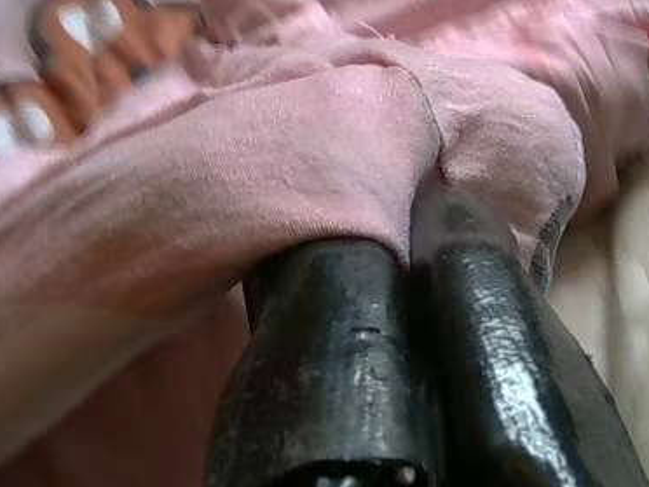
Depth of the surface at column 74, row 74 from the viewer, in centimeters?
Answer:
38.6 centimeters
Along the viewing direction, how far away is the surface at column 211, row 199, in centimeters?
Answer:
7.7 centimeters
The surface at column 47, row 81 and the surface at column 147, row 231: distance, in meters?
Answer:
0.342 meters
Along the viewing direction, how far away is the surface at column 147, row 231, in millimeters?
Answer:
81 millimeters
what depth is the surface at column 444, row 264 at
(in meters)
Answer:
0.066 meters
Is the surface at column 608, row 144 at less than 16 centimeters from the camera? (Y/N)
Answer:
N
